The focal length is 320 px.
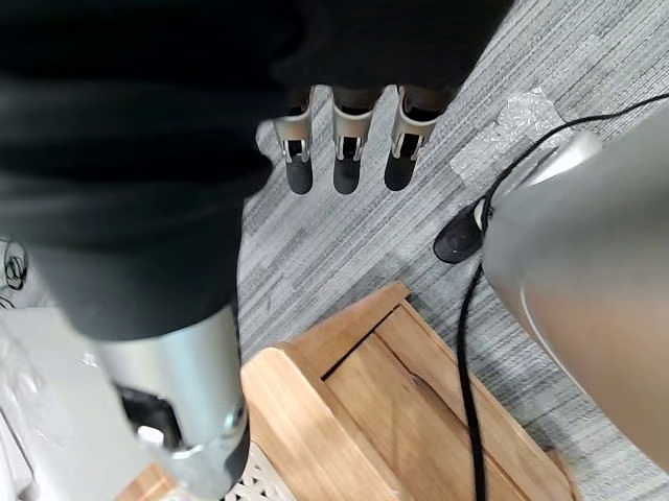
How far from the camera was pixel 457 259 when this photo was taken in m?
0.593

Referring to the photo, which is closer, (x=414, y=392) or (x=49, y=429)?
(x=414, y=392)

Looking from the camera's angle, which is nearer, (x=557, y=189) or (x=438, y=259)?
(x=557, y=189)

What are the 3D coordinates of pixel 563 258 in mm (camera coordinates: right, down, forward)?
(105, -2, 139)

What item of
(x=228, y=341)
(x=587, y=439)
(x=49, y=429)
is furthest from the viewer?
(x=587, y=439)

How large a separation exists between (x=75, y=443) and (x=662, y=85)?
3.608 feet

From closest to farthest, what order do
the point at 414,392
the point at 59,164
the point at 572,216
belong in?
the point at 59,164 → the point at 572,216 → the point at 414,392

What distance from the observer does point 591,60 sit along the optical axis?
1.674 ft

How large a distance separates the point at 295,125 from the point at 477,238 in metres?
0.493

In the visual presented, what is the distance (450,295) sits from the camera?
2.025 feet

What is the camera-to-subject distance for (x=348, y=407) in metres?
0.234

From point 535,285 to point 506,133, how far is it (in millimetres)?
516

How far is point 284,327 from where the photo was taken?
0.760 metres

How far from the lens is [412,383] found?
0.346 meters

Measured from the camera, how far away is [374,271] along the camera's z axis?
2.181ft

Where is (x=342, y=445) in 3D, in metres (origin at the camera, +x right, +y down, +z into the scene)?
(0.010, 0.114, 0.197)

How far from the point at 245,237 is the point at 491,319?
1.851 ft

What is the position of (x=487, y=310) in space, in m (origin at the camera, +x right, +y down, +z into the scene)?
(0.305, 0.090, 0.596)

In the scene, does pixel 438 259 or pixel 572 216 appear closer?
pixel 572 216

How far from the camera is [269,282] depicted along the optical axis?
0.760 meters

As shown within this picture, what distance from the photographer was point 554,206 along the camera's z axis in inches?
6.59

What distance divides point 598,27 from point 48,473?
1103 millimetres

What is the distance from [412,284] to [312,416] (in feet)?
1.566
